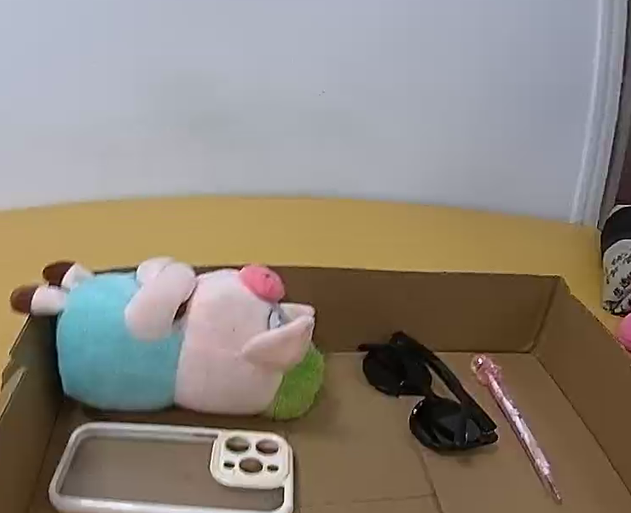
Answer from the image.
Q1. By what amount is pixel column 599, row 190 deeper than pixel column 460, row 256?
A: 58.3 centimeters
B: 14.0 centimeters
C: 28.6 centimeters
D: 6.9 centimeters
A1. C

Q2. What is the distance between the camera and pixel column 43, row 212?
A: 81.2 centimeters
B: 31.5 centimeters
C: 50.6 centimeters
A2. A

Q3. Pixel column 585, row 241 is how far from the camera?
A: 203.5 centimeters
B: 42.4 centimeters
C: 92.8 centimeters
D: 446.2 centimeters
A3. C

Q4. I need to know: is pixel column 145, row 56 nearer the camera than pixel column 110, row 466 is?
A: Yes
B: No
A4. B

Q5. Is pixel column 31, row 377 less than 10 centimeters away from where the picture was taken?
A: Yes
B: No
A5. B

Q6. how far between pixel column 43, row 212 and pixel column 599, row 190
A: 345.7 centimeters
B: 193.8 centimeters
C: 108.7 centimeters
D: 60.9 centimeters
A6. C

